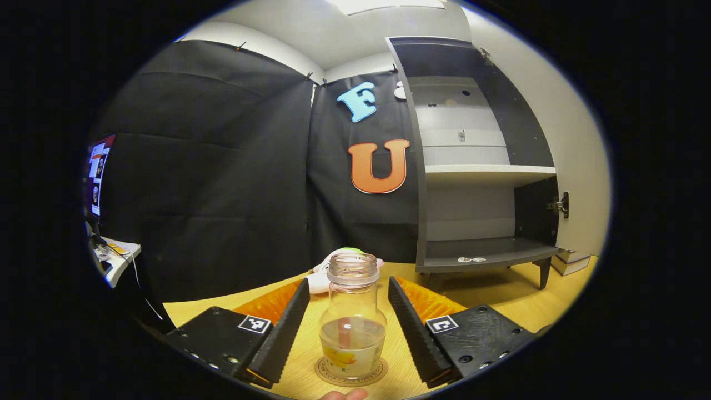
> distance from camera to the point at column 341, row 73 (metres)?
1.276 metres
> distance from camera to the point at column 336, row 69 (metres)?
1.291 metres
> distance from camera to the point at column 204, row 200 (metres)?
0.573 metres
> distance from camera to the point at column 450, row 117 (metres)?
0.513 metres
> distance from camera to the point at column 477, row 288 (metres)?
0.352 metres
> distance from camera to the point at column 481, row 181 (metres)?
0.353 metres
